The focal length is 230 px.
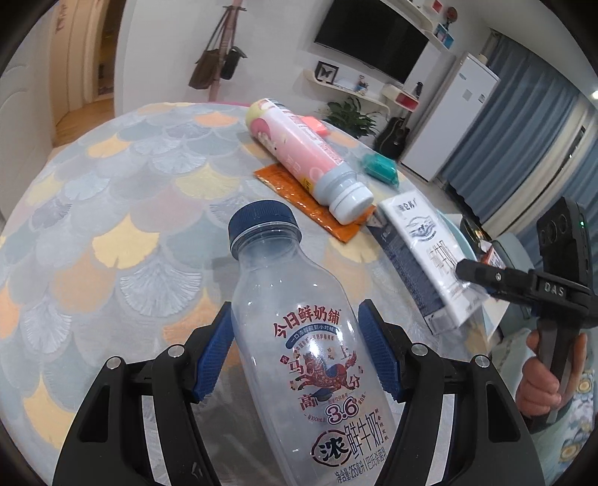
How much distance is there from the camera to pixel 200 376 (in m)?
0.062

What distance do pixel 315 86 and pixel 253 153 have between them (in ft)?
5.863

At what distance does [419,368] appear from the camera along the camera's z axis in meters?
0.062

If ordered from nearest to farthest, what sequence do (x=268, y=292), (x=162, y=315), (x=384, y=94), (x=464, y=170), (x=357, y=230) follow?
(x=268, y=292)
(x=162, y=315)
(x=357, y=230)
(x=384, y=94)
(x=464, y=170)

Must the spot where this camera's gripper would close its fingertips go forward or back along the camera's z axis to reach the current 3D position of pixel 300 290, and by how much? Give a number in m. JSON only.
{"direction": "back", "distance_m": 0.038}

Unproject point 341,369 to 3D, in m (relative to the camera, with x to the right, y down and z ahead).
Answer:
(0.015, 0.045, 0.075)

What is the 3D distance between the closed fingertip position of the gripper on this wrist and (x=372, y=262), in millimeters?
96

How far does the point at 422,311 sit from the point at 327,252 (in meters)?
0.103

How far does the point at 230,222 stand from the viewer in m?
0.122

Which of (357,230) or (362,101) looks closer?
(357,230)

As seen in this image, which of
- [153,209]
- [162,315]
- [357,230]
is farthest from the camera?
[357,230]

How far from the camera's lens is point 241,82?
4.283 ft

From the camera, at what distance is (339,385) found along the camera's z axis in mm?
72

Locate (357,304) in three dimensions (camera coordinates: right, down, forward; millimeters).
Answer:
(44, 43, 166)

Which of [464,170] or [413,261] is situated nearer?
[413,261]

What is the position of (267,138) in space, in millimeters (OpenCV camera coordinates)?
(-34, -114, 219)

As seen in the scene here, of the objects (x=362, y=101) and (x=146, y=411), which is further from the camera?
(x=362, y=101)

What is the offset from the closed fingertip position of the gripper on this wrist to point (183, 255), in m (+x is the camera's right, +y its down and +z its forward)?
(-0.078, -0.029, 0.010)

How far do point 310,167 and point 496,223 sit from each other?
2.879 meters

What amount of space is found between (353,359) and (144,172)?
0.219 m

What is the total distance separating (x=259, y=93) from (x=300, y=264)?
1800 millimetres

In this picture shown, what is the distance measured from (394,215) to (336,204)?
56 millimetres

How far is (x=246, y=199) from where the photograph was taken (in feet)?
0.626

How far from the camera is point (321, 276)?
0.101 metres

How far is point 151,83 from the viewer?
99.3 centimetres

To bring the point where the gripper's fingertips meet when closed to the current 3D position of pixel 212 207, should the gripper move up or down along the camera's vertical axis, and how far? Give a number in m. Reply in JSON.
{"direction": "up", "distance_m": 0.067}

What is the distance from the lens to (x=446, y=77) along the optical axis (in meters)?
1.720
